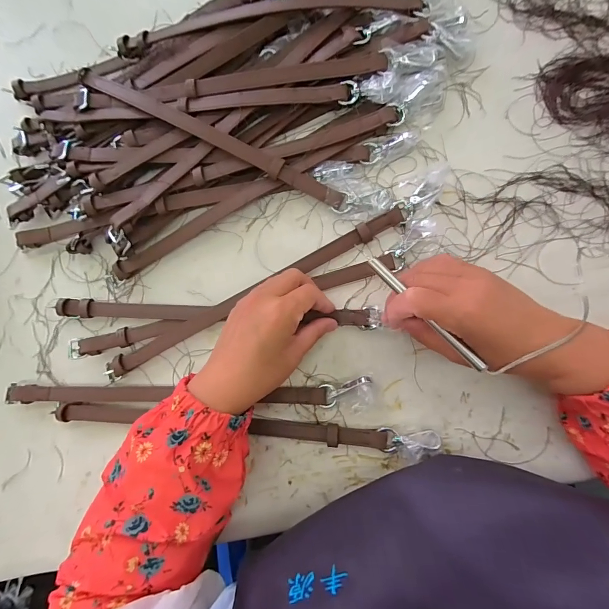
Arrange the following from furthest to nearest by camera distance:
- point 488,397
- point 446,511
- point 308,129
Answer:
point 308,129, point 488,397, point 446,511

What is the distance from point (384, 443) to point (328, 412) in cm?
5.9

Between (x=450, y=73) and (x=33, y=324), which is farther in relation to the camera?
(x=33, y=324)

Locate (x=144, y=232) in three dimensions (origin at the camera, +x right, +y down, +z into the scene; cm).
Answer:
(-16.8, -7.6, 35.1)

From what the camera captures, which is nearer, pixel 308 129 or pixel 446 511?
pixel 446 511

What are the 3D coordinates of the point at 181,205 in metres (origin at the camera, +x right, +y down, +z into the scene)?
(-0.128, -0.103, 0.348)

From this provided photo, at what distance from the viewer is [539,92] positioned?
1.042 ft

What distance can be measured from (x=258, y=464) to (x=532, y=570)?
220 mm

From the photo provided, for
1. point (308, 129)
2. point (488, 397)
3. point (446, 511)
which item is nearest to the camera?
point (446, 511)

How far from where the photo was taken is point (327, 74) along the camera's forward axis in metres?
0.335

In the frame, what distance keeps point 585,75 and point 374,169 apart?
20.4cm

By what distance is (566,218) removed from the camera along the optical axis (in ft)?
1.019

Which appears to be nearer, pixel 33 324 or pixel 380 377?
pixel 380 377

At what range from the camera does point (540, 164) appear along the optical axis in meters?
0.316

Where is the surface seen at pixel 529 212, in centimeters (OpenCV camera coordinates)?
(20.9, -8.5, 31.5)

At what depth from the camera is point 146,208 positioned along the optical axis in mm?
339

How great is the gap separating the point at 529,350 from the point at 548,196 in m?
0.160

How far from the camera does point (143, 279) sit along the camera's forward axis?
1.200 feet

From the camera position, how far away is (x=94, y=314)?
36.0 centimetres

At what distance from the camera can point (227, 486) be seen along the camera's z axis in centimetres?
25.8

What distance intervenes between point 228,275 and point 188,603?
0.271 m

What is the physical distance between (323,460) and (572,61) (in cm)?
44.3

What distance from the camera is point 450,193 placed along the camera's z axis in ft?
1.077
